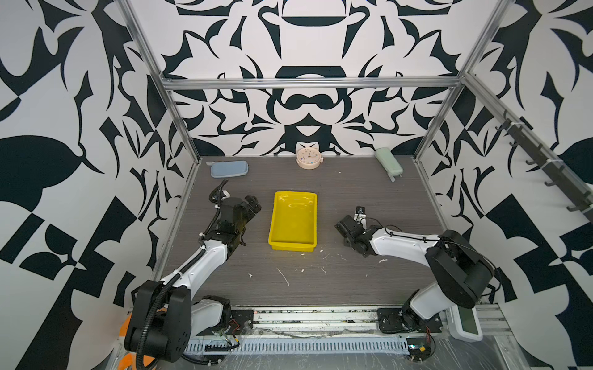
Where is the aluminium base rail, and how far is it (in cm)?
(355, 322), 76.4 cm
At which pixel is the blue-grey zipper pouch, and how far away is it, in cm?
(218, 169), 115.2 cm
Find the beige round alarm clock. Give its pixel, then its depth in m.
(308, 158), 1.199 m
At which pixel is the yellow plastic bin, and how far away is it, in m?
(292, 224), 0.978 m
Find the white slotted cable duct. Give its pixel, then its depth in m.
(289, 345), 0.718 m
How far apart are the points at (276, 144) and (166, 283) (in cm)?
89.3
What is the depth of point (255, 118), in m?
1.108
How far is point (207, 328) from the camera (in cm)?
58.4
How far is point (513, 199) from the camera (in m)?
0.728
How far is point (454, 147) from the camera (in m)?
1.004
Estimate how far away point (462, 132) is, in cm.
95.5
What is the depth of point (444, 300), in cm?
52.6
